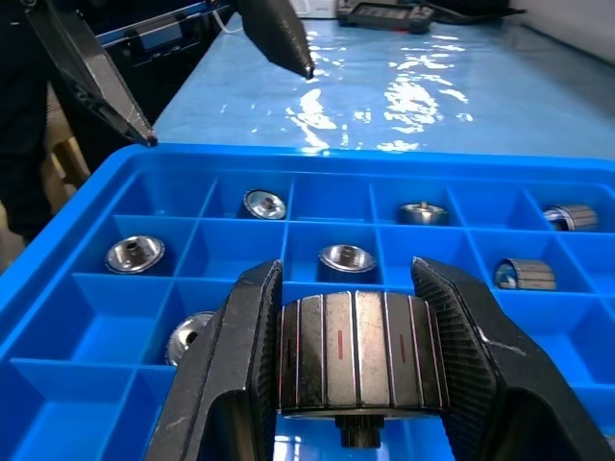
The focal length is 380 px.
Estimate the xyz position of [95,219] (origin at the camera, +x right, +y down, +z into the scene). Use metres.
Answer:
(-0.123, -0.009, 0.219)

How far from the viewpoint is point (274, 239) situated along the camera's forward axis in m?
0.231

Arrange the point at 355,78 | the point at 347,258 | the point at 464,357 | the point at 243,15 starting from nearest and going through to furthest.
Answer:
the point at 464,357 < the point at 243,15 < the point at 347,258 < the point at 355,78

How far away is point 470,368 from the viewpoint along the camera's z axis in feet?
0.212

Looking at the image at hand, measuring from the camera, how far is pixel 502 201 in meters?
0.258

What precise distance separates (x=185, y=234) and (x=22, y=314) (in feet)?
0.296

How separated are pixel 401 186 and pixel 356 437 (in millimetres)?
207

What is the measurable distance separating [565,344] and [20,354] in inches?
10.22

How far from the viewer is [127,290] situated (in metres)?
0.197

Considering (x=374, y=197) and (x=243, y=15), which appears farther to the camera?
(x=374, y=197)

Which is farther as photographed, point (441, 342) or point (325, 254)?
point (325, 254)

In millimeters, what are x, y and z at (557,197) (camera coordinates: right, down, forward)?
(169, -25, 255)

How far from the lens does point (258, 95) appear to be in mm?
489

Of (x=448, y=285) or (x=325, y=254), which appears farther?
(x=325, y=254)

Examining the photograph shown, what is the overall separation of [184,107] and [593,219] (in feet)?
1.380

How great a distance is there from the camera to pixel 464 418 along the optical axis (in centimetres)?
6.6

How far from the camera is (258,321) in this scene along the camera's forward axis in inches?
2.74

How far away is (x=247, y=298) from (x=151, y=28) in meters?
0.139

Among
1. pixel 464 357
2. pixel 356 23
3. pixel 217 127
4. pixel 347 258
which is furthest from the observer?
pixel 356 23

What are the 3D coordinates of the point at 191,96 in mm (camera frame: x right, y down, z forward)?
(-148, -177, 482)

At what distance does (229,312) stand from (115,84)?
9.3 centimetres

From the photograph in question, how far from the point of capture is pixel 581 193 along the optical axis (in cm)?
25.1

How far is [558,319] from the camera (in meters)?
0.196
